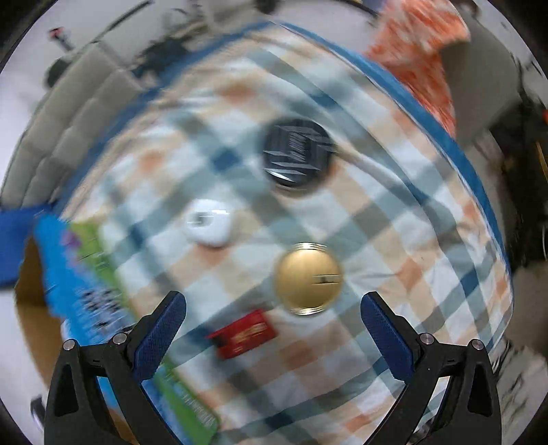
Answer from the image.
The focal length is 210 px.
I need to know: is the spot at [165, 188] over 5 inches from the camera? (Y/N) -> Y
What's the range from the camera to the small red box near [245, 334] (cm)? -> about 20.2 centimetres
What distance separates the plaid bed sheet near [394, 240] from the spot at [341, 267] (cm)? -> about 6.4 centimetres
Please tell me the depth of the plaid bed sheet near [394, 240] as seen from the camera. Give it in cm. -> about 19.1 centimetres
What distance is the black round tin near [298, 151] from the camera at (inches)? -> about 7.7 inches
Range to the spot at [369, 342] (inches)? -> about 7.2 inches
